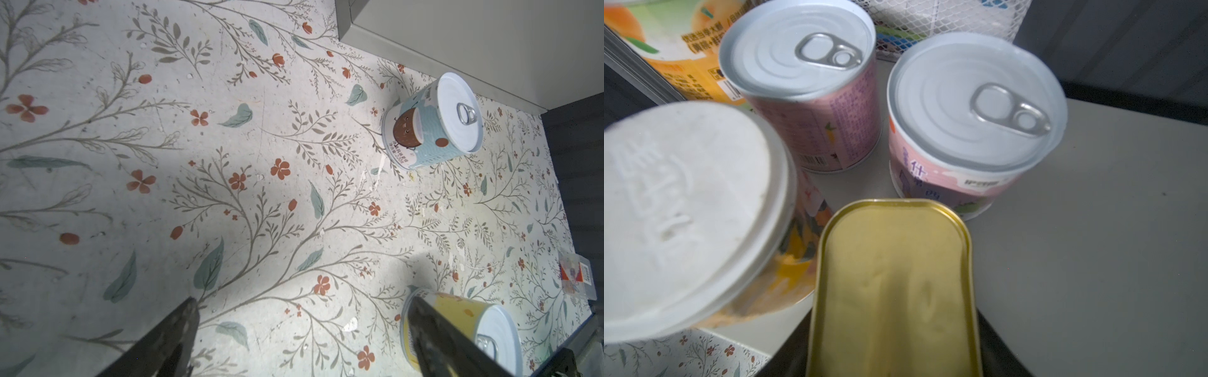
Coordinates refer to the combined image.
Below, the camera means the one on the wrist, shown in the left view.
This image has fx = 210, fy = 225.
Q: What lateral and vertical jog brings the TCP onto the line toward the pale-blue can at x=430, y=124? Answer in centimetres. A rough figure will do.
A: Right: 12cm and up: 5cm
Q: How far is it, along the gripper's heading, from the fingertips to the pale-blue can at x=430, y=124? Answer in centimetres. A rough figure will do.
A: Approx. 13cm
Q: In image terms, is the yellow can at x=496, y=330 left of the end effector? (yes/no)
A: No
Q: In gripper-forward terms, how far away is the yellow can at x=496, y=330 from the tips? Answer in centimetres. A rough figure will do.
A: Approx. 4cm
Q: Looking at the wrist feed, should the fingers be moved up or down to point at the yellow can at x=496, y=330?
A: Down
